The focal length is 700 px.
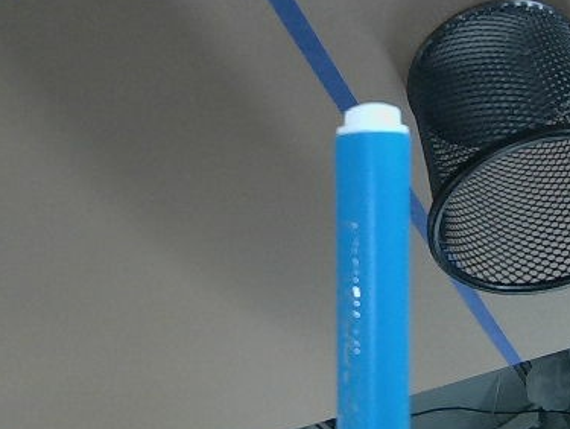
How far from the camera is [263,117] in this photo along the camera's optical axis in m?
0.336

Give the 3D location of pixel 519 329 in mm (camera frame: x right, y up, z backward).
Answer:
(161, -79, -476)

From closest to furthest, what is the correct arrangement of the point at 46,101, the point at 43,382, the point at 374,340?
the point at 374,340, the point at 46,101, the point at 43,382

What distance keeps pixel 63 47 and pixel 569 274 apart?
23.0 cm

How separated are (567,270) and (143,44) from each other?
0.649 ft

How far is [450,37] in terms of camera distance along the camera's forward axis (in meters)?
0.279

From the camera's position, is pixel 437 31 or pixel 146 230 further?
pixel 146 230

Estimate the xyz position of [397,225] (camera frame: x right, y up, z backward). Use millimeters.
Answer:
(19, -2, -119)

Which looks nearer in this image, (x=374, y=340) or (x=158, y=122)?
(x=374, y=340)

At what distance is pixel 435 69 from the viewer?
280 millimetres

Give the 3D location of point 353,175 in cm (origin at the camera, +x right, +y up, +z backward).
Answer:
(1.2, 0.7, -11.9)

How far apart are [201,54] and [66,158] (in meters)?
0.103

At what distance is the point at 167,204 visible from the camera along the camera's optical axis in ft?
1.275

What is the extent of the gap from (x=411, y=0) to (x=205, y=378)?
1.180 ft

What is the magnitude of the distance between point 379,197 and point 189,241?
30.5 cm

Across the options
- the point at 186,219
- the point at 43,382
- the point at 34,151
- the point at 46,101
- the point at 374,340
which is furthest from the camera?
the point at 43,382

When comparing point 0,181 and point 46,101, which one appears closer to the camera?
point 46,101

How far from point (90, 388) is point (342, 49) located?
385 mm

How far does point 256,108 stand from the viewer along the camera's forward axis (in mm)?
331

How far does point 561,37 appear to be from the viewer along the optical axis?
0.867 ft

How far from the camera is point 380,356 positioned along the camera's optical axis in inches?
4.75

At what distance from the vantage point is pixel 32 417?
24.24 inches

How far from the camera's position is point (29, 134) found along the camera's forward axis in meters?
0.351
